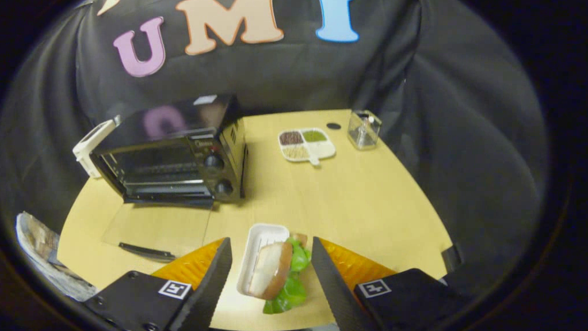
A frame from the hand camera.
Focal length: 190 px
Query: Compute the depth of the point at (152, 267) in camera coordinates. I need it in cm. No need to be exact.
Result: I'd estimate 26 cm.
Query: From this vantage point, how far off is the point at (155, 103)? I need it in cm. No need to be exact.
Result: Somewhere near 62 cm.
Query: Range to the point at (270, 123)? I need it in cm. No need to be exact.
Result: About 71 cm from the camera.
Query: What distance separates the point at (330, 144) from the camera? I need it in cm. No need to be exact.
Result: Somewhere near 57 cm.
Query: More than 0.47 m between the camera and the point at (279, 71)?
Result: yes
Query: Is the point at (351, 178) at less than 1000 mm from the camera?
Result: yes
